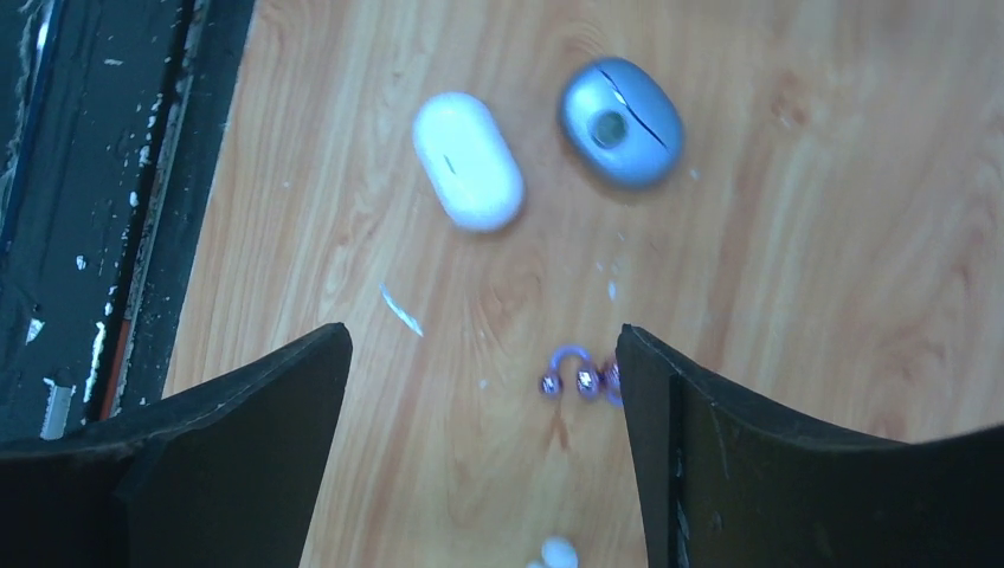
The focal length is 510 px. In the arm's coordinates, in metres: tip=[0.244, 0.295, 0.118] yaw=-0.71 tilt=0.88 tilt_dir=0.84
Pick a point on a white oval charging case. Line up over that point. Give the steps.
White oval charging case: at (462, 148)
Spot straight below the gripper: (484, 318)
Error right in the image ≈ -0.008 m
Error up in the image ≈ 0.079 m
Image right, in the arm's axes = (cos(yaw), sin(yaw)) = (cos(-0.71), sin(-0.71)) = (0.758, -0.652)
Image up, in the arm's axes = (-sin(yaw), cos(yaw)) = (0.652, 0.758)
Move = error right · image right + error up · image up = -0.008 · (0.758, -0.652) + 0.079 · (0.652, 0.758) = (0.045, 0.065) m
New position = tip + move = (0.244, 0.295) + (0.045, 0.065) = (0.289, 0.360) m
Distance to move = √(0.045² + 0.065²) = 0.079 m
Lined up already (within 0.02 m)? 0.079 ≥ 0.02, so no
